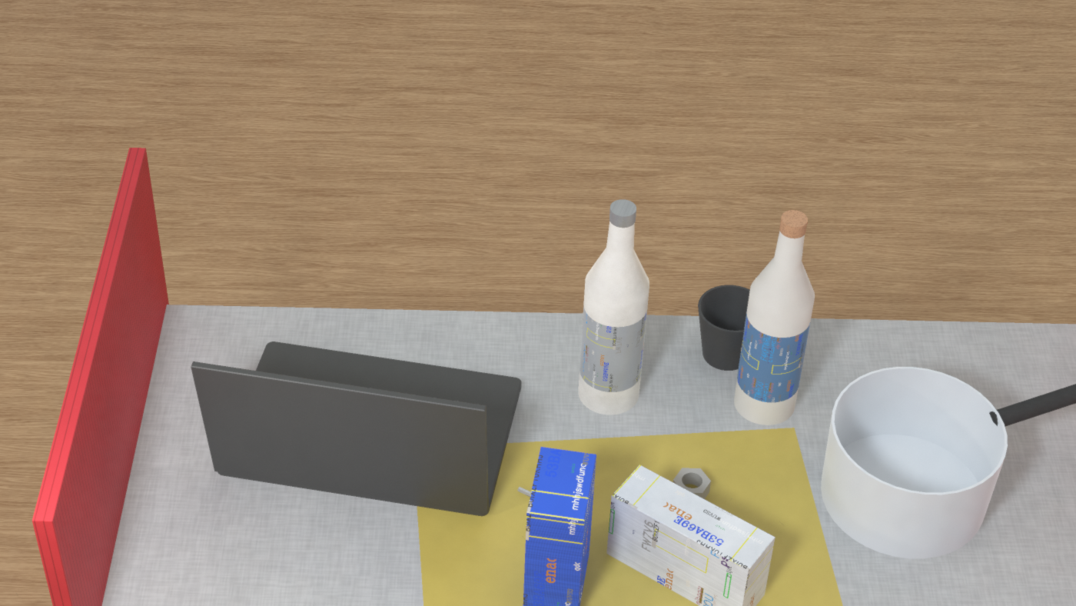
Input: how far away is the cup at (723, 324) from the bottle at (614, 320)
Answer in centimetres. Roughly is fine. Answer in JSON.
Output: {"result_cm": 25}
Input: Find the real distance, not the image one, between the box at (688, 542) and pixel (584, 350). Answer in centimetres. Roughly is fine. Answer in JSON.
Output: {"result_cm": 32}
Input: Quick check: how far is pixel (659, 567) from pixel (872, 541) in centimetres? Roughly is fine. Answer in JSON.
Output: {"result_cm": 26}
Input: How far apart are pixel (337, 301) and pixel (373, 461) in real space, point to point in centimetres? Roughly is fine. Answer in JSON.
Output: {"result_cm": 123}
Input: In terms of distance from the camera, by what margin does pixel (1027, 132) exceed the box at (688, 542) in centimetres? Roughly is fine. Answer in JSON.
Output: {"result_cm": 172}
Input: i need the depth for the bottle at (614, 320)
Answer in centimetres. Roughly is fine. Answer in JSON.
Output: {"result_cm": 216}
